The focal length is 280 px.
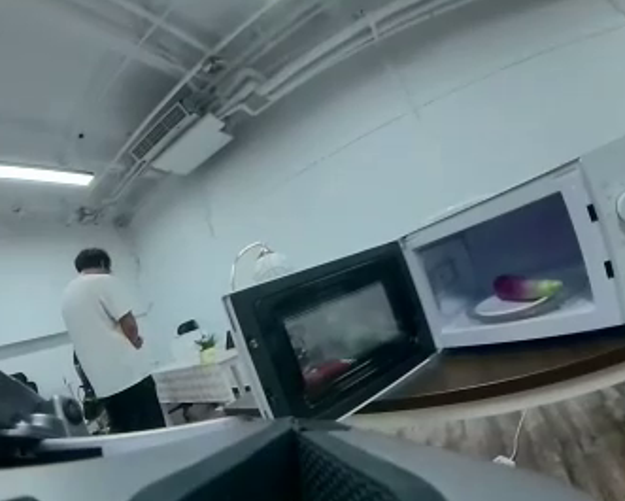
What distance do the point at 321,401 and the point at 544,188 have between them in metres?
0.45

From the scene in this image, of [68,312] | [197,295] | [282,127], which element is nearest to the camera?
[68,312]

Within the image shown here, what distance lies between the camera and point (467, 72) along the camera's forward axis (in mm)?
2168

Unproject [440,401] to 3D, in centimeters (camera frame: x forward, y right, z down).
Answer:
(39.2, 20.4, 23.2)

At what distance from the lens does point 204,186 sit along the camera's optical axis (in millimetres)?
3500

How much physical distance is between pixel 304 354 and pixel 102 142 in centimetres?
383.9

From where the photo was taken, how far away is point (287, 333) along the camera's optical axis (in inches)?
15.91

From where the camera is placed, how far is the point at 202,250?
358.6cm

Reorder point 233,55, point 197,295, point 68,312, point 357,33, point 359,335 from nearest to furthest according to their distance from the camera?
point 359,335, point 68,312, point 357,33, point 233,55, point 197,295

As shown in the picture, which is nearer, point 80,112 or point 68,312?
point 68,312

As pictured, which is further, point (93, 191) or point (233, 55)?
point (93, 191)

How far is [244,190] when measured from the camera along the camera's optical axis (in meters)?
3.23

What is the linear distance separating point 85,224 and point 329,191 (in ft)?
12.12

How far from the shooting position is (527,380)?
32.8cm

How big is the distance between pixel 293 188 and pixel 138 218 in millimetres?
2919

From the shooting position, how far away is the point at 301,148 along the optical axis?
9.484 feet

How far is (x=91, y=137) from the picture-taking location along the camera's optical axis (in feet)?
8.90

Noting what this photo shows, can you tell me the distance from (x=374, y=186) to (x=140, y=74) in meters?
2.56

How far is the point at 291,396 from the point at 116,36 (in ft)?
9.25

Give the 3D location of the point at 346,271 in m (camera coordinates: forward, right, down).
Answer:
(0.473, 0.057, 0.034)

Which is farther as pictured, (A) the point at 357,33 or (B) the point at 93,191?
(B) the point at 93,191

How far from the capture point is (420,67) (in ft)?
7.65

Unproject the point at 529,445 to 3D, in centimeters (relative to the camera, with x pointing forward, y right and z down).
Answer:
(92.0, 96.6, 82.1)
